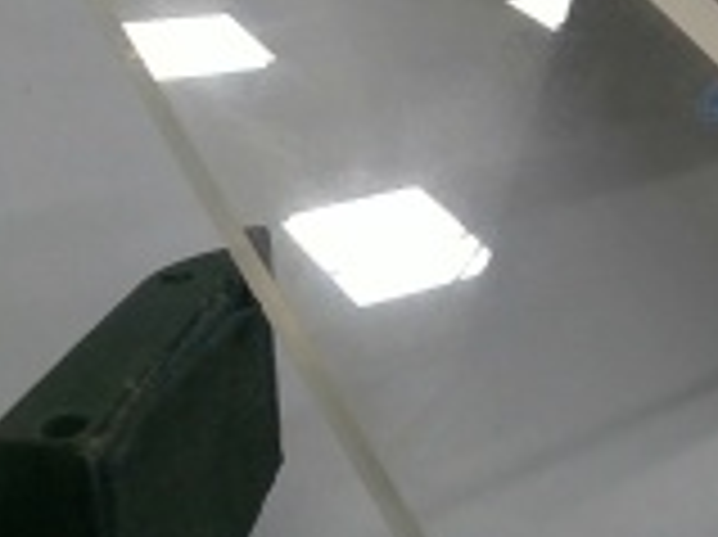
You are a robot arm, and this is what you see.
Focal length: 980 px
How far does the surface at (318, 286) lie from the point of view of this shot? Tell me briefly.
The depth at the surface at (318, 286) is 14.1 cm.
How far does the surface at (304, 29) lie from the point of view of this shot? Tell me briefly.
The depth at the surface at (304, 29) is 17.1 cm.
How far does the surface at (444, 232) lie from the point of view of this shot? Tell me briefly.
The depth at the surface at (444, 232) is 16.1 cm.
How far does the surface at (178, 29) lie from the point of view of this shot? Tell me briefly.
The depth at the surface at (178, 29) is 16.2 cm.
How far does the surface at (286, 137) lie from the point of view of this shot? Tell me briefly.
The depth at the surface at (286, 137) is 15.8 cm.
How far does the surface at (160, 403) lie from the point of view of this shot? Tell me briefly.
The depth at the surface at (160, 403) is 7.2 cm.
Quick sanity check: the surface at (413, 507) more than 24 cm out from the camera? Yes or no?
No.
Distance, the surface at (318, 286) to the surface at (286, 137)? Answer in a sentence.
distance from the surface at (318, 286) to the surface at (286, 137) is roughly 2.9 cm
